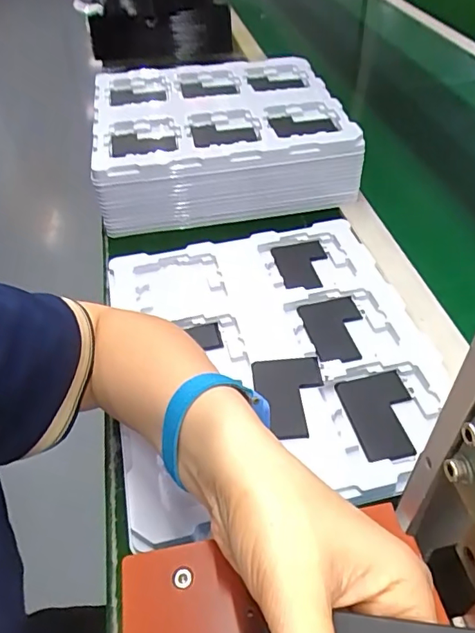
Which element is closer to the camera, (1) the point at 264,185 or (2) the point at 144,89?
(1) the point at 264,185

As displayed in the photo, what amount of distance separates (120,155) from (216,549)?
1.540 ft

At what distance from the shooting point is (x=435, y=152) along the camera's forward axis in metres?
0.979

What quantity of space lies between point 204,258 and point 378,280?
18.8cm

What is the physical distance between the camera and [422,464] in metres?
0.214

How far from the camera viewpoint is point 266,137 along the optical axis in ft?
1.973

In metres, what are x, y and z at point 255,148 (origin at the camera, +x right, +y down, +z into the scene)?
(0.021, -0.195, 0.580)

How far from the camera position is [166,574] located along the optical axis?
23.4 centimetres

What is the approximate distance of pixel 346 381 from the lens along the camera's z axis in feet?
1.421

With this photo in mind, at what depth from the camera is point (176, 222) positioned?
61.6cm

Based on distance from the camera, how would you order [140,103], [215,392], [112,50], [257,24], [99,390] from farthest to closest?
[257,24]
[112,50]
[140,103]
[99,390]
[215,392]

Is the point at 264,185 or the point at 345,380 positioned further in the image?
the point at 264,185

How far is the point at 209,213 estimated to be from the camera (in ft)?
2.017

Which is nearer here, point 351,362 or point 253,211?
point 351,362

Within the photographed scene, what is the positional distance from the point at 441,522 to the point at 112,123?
1.913 feet

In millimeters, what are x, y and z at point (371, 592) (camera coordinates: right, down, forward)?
(46, 96, 173)

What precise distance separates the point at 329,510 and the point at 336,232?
43.6cm

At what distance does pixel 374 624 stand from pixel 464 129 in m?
0.988

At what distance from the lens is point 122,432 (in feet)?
1.336

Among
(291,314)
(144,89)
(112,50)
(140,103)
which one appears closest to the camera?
(291,314)

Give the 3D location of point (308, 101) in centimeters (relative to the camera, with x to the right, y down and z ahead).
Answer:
(9.4, -28.5, 66.1)

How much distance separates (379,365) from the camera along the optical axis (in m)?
0.439
